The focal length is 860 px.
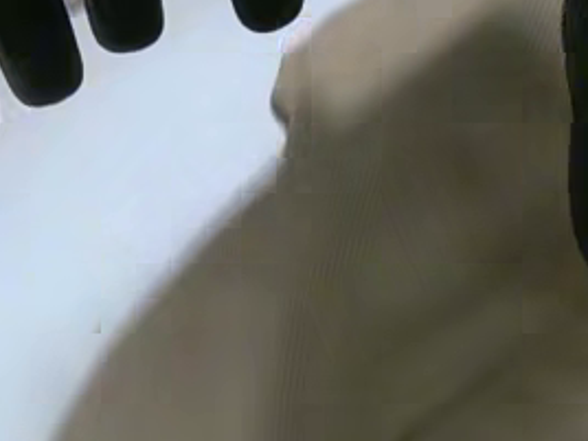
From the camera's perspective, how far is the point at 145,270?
356 mm

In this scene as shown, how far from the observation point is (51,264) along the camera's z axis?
0.389 metres

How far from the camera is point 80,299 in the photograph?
0.357 meters

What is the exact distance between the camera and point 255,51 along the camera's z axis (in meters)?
0.480

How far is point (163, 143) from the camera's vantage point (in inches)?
17.34

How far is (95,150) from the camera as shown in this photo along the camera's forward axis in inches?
18.25

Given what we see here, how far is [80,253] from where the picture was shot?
386 millimetres

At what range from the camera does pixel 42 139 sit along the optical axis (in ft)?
1.645
